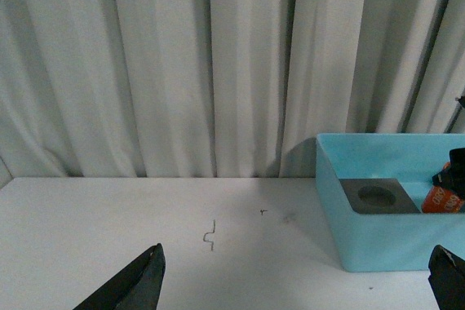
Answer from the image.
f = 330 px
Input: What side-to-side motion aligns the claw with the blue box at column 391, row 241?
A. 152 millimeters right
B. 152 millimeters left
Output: A
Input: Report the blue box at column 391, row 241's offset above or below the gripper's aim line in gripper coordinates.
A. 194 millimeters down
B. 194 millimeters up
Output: A
